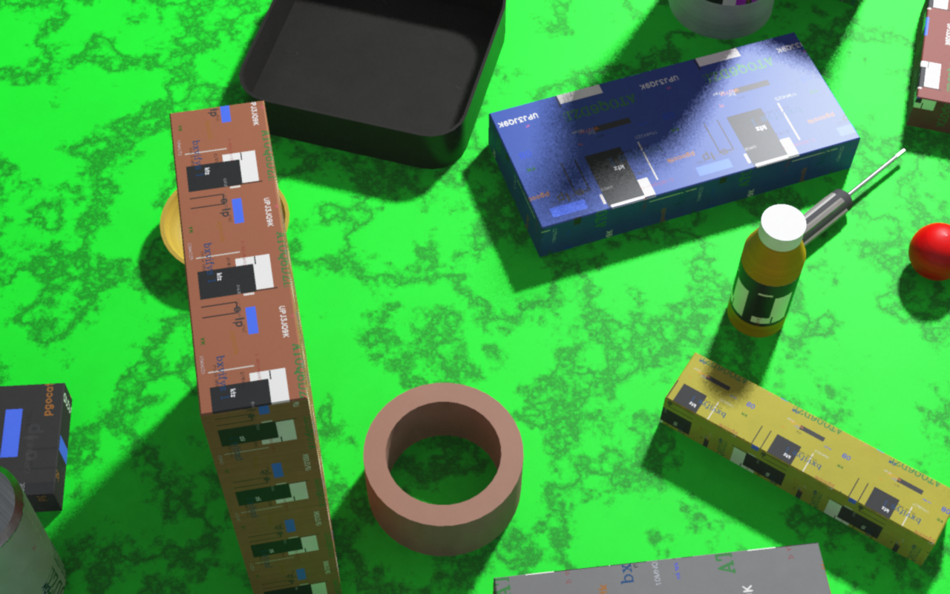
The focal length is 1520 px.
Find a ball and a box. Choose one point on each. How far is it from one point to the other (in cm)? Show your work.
Ball: at (931, 252), depth ≈ 109.9 cm
Box: at (669, 142), depth ≈ 115.0 cm
Gap across the image ≈ 20.2 cm
Depth gap = 115.0 − 109.9 = 5.1 cm
Total distance = √(gap across the image² + depth gap²) = √(20.2² + 5.1²) = 20.8 cm
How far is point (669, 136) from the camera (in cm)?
115.4
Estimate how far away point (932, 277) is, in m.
1.11
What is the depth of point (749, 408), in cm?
102.8
